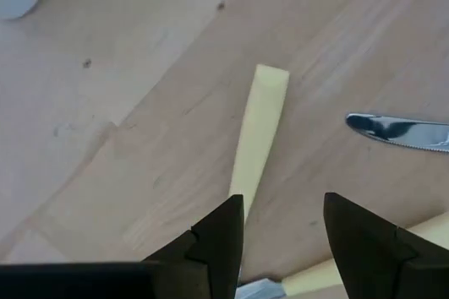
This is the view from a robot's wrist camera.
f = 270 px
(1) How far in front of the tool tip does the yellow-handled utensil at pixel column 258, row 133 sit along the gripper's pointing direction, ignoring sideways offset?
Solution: 44 mm
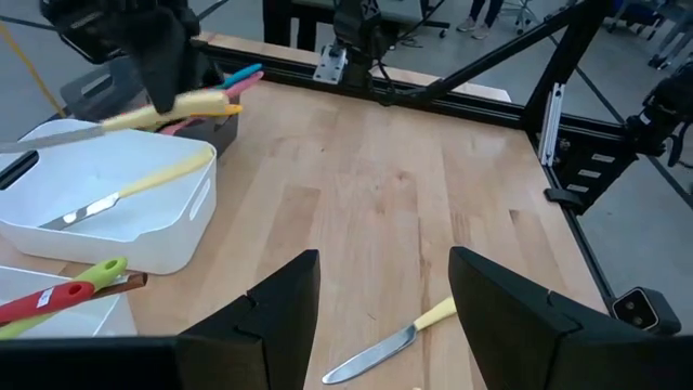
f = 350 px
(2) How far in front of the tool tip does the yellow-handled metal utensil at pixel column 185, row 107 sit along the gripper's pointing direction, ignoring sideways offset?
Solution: 196 mm
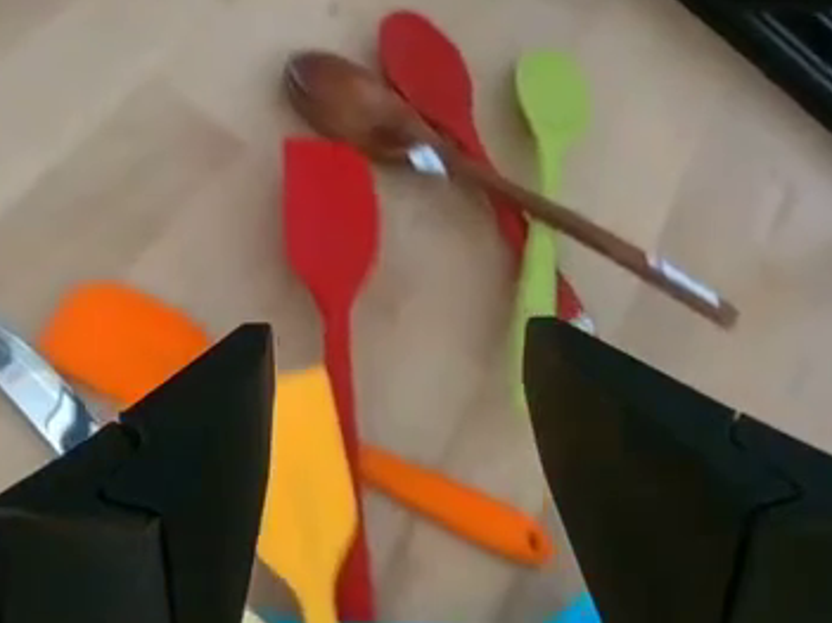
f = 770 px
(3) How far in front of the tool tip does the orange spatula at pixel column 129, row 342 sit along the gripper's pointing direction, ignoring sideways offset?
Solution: 137 mm
